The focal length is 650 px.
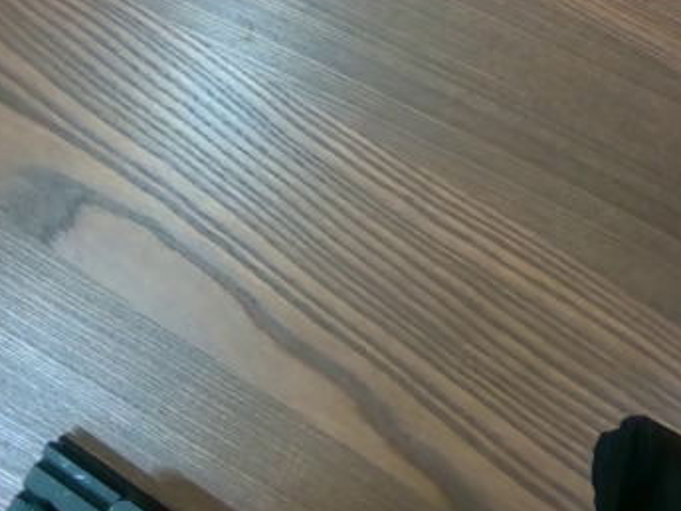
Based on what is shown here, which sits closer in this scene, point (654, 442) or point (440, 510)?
point (654, 442)

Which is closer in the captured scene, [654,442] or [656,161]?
[654,442]

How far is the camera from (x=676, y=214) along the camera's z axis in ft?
1.156

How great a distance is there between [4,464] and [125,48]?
25.3 cm

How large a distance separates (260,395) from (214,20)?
0.218 meters

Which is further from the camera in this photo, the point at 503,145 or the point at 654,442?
the point at 503,145

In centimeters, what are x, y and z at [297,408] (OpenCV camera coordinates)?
(-2.4, 8.4, 35.7)

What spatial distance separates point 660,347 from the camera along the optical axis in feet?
1.145

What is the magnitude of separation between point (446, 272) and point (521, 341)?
5.4 centimetres

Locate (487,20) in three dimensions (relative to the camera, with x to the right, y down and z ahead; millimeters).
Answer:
(83, -133, 362)

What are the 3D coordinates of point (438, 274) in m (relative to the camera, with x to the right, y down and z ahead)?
(0.053, 0.010, 0.356)

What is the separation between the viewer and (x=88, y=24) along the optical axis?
37.3 cm

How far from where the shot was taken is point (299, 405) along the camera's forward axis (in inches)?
14.03

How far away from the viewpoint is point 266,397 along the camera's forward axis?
35.8 cm

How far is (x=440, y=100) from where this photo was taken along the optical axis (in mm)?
361

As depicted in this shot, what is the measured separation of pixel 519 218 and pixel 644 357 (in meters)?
0.097

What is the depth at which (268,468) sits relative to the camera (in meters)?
0.356

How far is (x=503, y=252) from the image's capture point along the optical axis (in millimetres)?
355

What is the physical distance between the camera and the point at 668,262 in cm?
35.1

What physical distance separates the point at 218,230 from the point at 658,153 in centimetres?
24.5

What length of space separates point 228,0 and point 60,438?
27.2 centimetres
